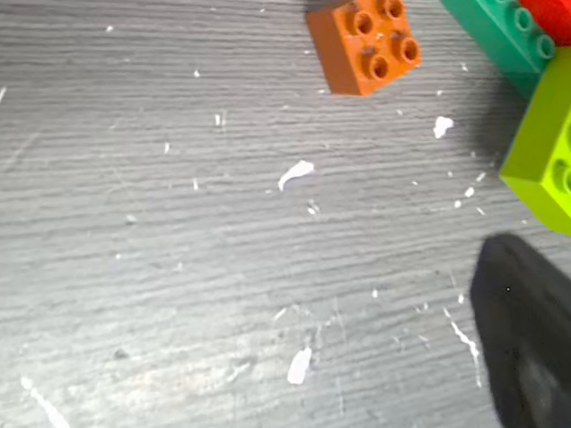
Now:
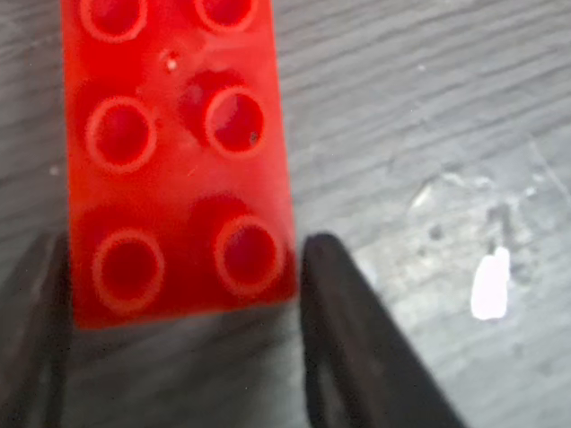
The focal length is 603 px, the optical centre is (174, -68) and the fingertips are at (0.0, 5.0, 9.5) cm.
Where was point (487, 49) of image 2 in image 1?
[327, 246]
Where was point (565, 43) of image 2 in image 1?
[361, 252]
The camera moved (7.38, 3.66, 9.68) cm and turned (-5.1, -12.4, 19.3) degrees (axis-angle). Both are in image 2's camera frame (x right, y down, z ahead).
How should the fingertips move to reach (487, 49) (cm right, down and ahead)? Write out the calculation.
Same point in image 1: (327, 246)
Lens distortion: small, but non-square pixels can throw off triangulation
Depth ≈ 11.2 cm
Right of the camera = (x − centre x) × depth / focal length = (487 − 174) × 11.2 / 603 = 5.8 cm
Down from the camera = (y − centre y) × depth / focal length = (49 − (-68)) × 11.2 / 603 = 2.2 cm
From the fingertips = (right, down, depth) − fingertips = (5.8, 2.2, 11.2) − (0.0, 5.0, 9.5) = (5.8, -2.8, 1.7) cm
Would the fingertips close on that exact spot? no
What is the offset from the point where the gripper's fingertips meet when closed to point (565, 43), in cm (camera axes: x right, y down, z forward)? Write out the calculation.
Same point in image 1: (361, 252)
Lens distortion: small, but non-square pixels can throw off triangulation
Depth ≈ 11.4 cm
Right of the camera = (x − centre x) × depth / focal length = (565 − 174) × 11.4 / 603 = 7.4 cm
Down from the camera = (y − centre y) × depth / focal length = (43 − (-68)) × 11.4 / 603 = 2.1 cm
From the fingertips = (right, down, depth) − fingertips = (7.4, 2.1, 11.4) − (0.0, 5.0, 9.5) = (7.4, -2.9, 1.9) cm
Would the fingertips close on that exact spot? no
